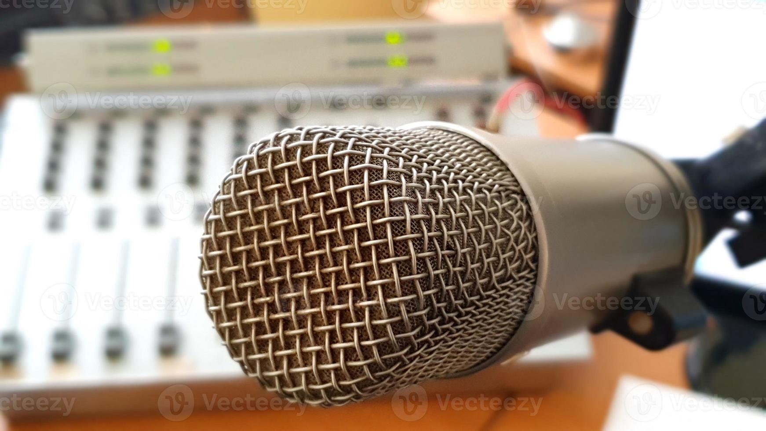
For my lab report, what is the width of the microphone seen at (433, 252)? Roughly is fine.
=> 2 inches.
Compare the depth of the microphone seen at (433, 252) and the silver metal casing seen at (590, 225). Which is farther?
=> The silver metal casing.
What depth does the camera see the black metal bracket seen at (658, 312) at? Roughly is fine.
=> 9 inches.
